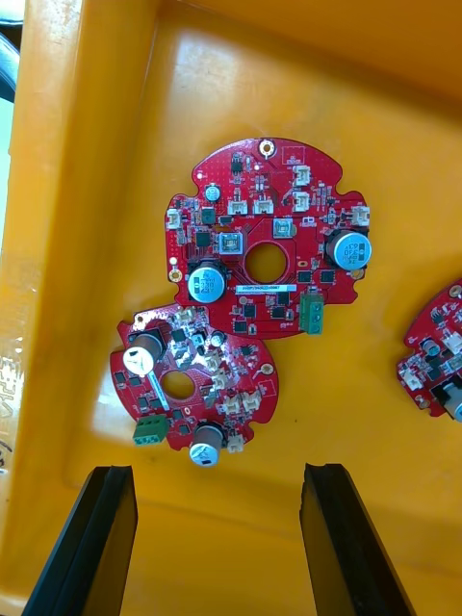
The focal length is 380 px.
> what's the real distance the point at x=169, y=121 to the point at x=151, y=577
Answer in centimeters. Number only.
23.6
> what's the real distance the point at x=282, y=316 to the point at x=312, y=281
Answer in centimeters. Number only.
2.1
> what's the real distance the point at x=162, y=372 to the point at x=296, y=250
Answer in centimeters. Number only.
9.5
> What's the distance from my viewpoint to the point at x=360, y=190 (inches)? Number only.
7.0
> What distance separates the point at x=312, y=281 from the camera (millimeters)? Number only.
176
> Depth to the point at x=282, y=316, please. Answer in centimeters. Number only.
18.0
